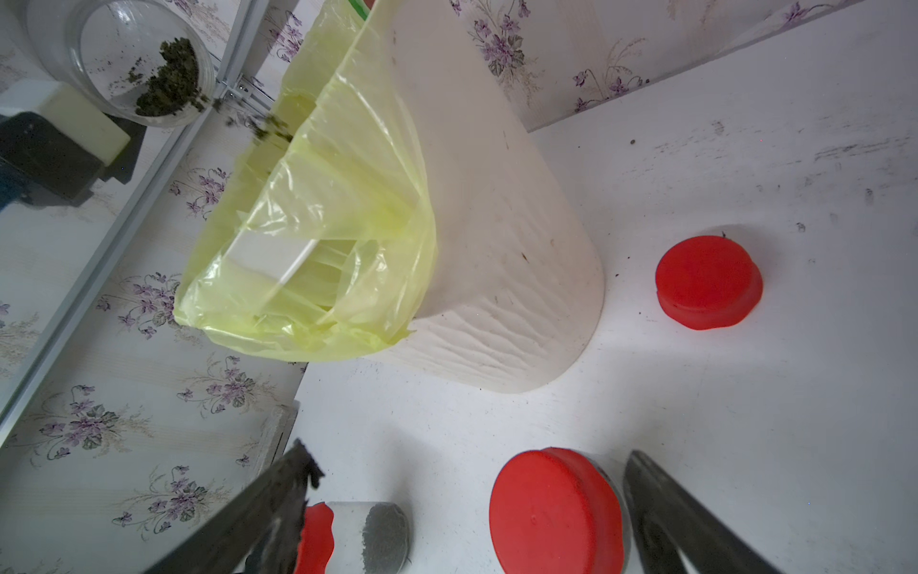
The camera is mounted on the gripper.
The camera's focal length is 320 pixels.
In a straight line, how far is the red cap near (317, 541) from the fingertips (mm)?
Around 308 mm, I'd say.

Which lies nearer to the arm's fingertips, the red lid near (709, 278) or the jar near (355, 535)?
It's the red lid.

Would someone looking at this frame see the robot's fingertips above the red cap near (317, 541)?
Yes.

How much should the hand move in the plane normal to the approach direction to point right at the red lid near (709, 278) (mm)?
It's 193 mm right and 21 mm down in the gripper's frame.

